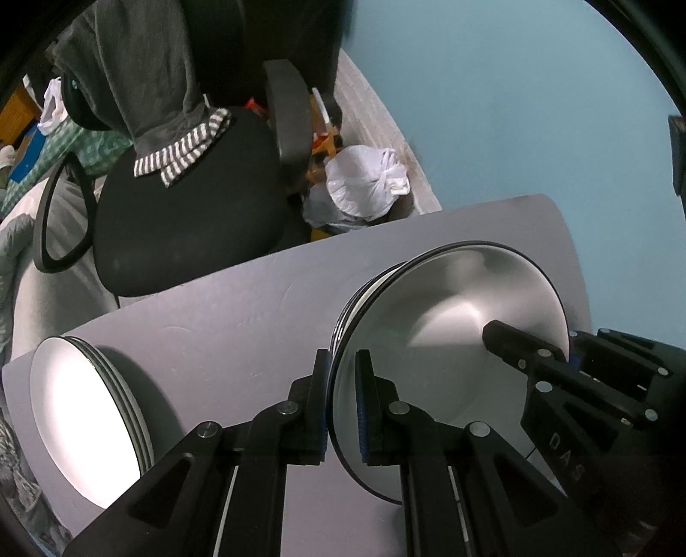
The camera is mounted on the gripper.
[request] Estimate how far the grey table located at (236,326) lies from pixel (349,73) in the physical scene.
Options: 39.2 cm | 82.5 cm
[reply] 82.5 cm
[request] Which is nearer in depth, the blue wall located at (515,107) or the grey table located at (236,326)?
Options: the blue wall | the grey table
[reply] the grey table
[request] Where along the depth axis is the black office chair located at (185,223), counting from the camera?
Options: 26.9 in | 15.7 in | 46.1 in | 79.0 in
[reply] 15.7 in
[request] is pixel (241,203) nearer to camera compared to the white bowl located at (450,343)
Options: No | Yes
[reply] No
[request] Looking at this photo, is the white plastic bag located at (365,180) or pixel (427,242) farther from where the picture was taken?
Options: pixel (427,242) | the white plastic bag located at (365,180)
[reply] the white plastic bag located at (365,180)
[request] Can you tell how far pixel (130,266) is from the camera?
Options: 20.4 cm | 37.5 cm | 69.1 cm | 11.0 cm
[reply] 37.5 cm
